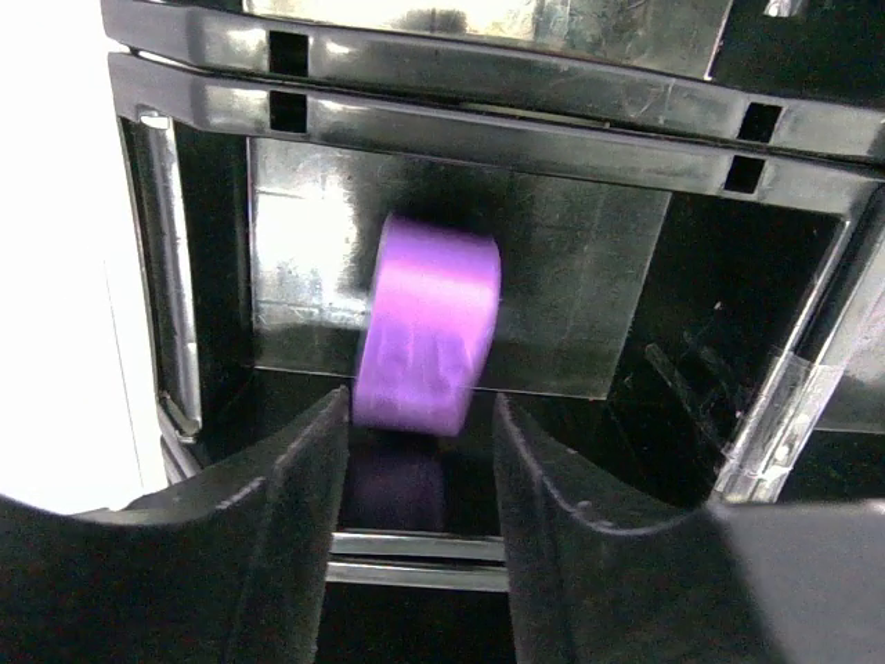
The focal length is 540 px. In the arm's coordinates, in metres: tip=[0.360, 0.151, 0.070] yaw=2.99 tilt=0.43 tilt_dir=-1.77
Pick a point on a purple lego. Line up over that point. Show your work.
Purple lego: pixel (426, 324)
Going straight down, the gripper lands at: (420, 375)
Offset right in the image ≈ 0.003 m
Offset up in the image ≈ 0.017 m
Image right, in the arm's axes = (cos(yaw), sin(yaw)) = (cos(2.99), sin(2.99)) = (-0.989, 0.151)
Image up, in the arm's axes = (-sin(yaw), cos(yaw)) = (-0.151, -0.989)
Move = offset right × image right + offset up × image up = 0.003 × (-0.989, 0.151) + 0.017 × (-0.151, -0.989) = (-0.006, -0.016) m
Target = tip + move = (0.360, 0.151) + (-0.006, -0.016) = (0.354, 0.135) m
Length of the move = √((-0.006)² + (-0.016)²) = 0.017 m
Lined up before the move (within 0.02 m)? 0.017 < 0.02, so yes
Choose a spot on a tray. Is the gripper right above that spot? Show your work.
Tray: pixel (457, 118)
Going straight down, the gripper lands at: (420, 375)
Offset right in the image ≈ 0.009 m
Offset up in the image ≈ 0.073 m
Image right, in the arm's axes = (cos(yaw), sin(yaw)) = (cos(2.99), sin(2.99)) = (-0.989, 0.151)
Image up, in the arm's axes = (-sin(yaw), cos(yaw)) = (-0.151, -0.989)
Move = offset right × image right + offset up × image up = 0.009 × (-0.989, 0.151) + 0.073 × (-0.151, -0.989) = (-0.020, -0.071) m
Target = tip + move = (0.360, 0.151) + (-0.020, -0.071) = (0.340, 0.080) m
Length of the move = √((-0.020)² + (-0.071)²) = 0.074 m
Lined up (within 0.02 m)? 0.074 ≥ 0.02, so no
